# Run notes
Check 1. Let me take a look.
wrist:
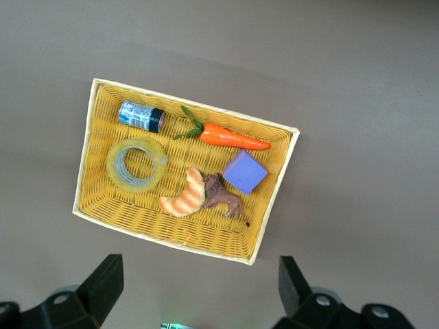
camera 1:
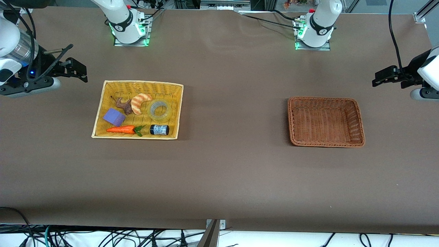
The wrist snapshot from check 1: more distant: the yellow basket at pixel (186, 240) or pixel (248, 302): pixel (248, 302)
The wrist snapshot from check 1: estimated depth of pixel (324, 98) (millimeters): 536
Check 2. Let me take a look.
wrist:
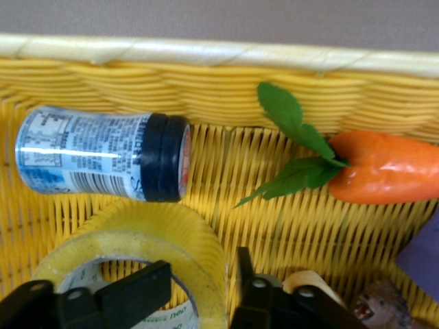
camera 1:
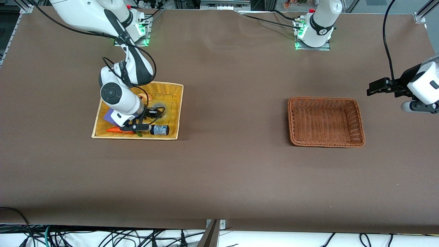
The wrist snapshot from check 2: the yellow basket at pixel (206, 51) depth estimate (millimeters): 100
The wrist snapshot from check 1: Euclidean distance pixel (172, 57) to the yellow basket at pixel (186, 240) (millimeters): 371
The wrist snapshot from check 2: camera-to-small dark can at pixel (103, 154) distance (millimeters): 128
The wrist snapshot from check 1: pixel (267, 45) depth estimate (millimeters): 519
